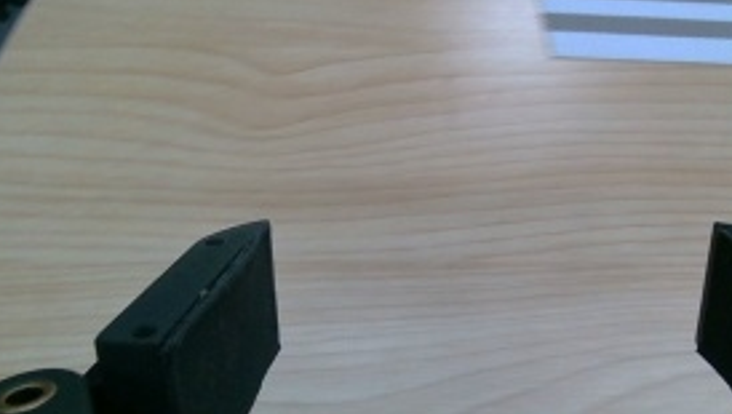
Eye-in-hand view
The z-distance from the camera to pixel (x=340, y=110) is 0.192 m.
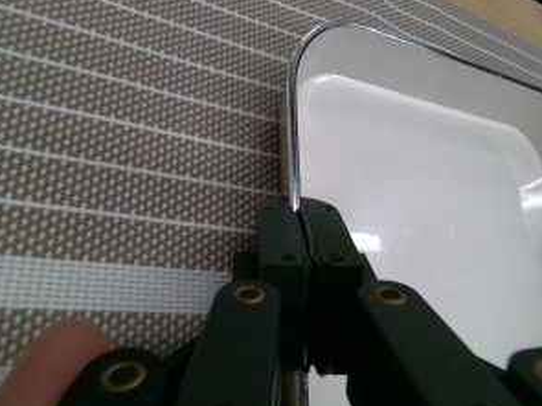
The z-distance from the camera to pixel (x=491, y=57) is 0.217 m.
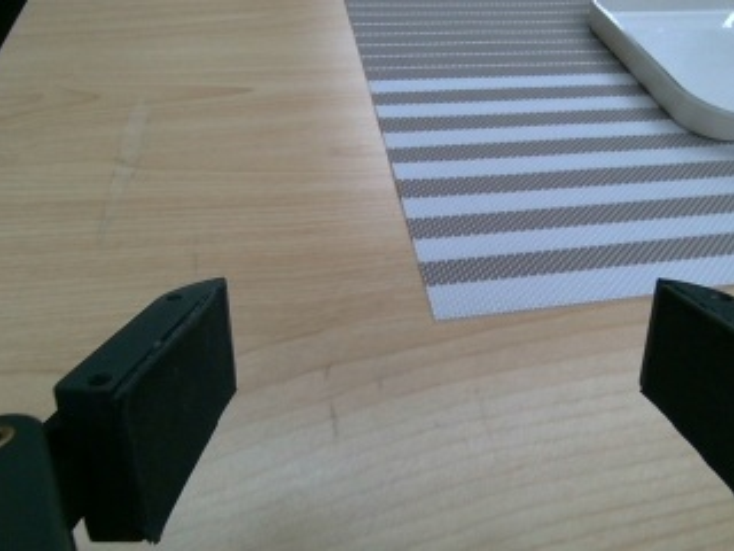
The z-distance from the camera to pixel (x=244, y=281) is 0.182 m.
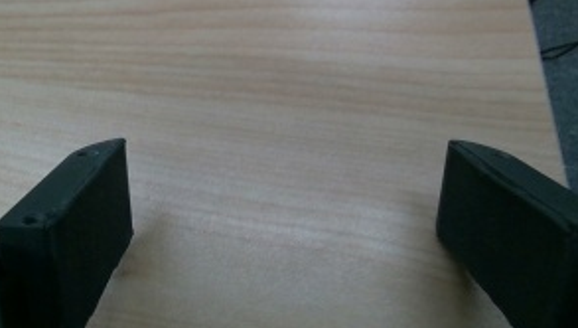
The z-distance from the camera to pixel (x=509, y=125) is 0.123 m.
